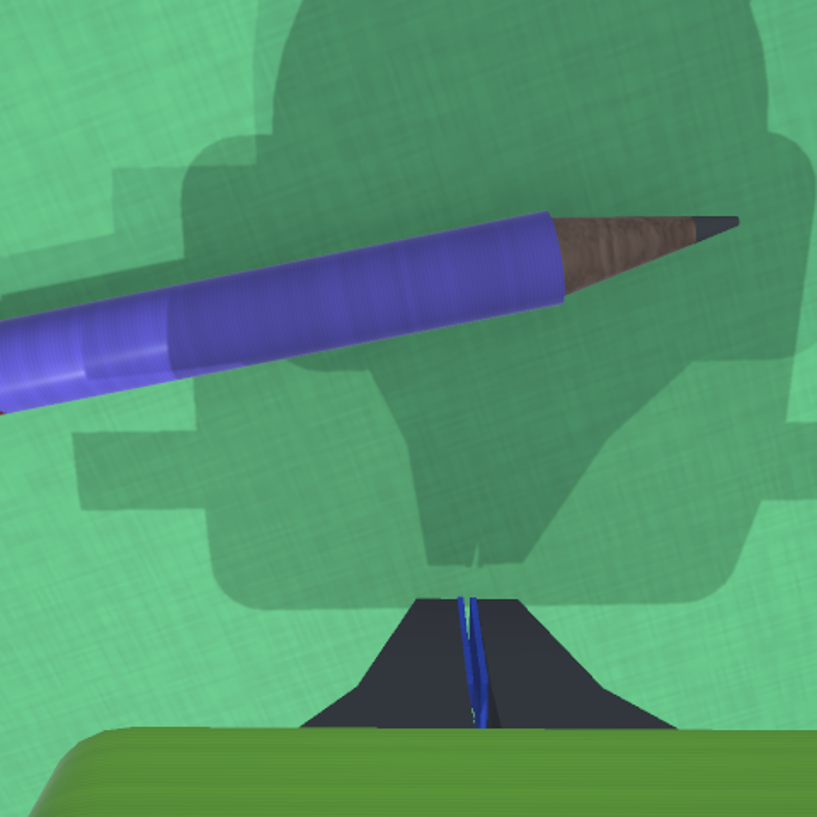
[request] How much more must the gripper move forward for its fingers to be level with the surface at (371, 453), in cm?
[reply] 1.3cm
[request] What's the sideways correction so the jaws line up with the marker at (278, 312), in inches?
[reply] 1.2in to the left
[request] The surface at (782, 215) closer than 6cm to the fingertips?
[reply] no
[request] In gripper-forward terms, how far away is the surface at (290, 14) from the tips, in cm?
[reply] 1.2cm
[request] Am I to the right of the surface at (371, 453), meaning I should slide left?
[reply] yes
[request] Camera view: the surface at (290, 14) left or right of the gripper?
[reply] left
